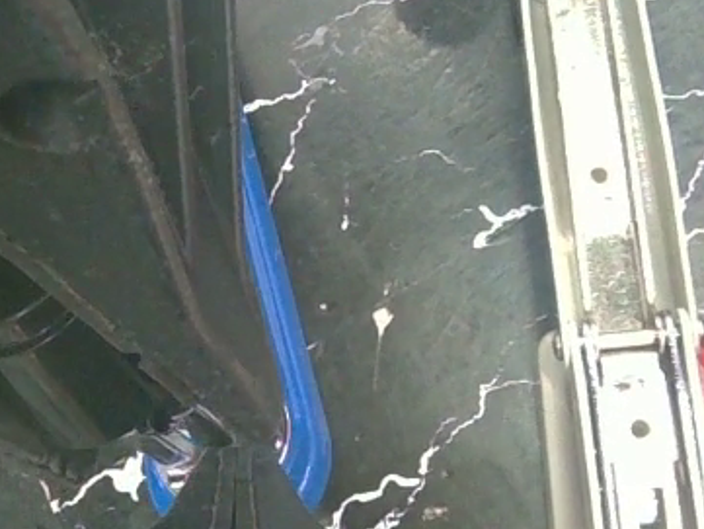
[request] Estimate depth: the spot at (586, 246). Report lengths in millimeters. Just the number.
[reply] 174
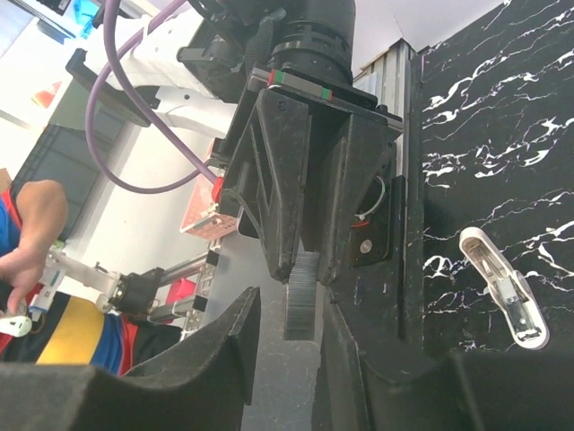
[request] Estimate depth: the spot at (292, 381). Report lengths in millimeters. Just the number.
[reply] 532
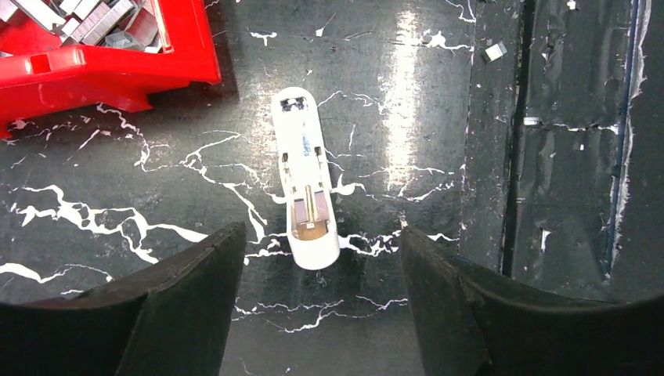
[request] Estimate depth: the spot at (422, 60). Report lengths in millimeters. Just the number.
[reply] 211
